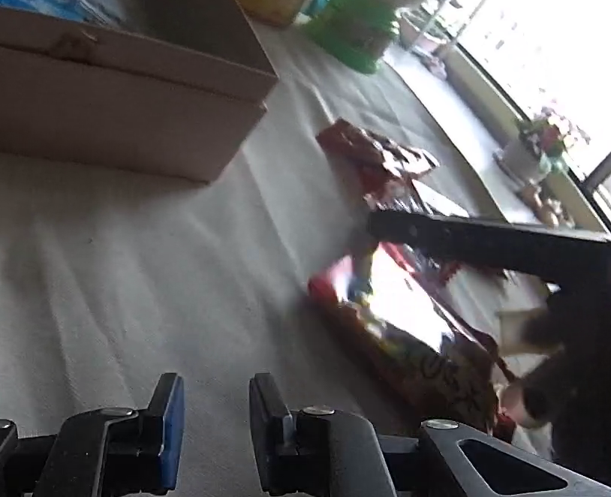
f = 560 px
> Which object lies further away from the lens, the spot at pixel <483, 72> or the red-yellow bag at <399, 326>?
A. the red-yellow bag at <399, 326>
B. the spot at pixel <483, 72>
B
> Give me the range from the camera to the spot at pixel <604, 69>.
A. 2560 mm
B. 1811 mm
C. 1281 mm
A
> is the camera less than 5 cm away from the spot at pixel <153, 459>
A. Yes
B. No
B
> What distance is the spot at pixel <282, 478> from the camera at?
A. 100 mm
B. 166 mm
A
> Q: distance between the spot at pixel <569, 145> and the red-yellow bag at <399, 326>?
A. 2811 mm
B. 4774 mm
A
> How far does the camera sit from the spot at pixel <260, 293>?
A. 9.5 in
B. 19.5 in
A
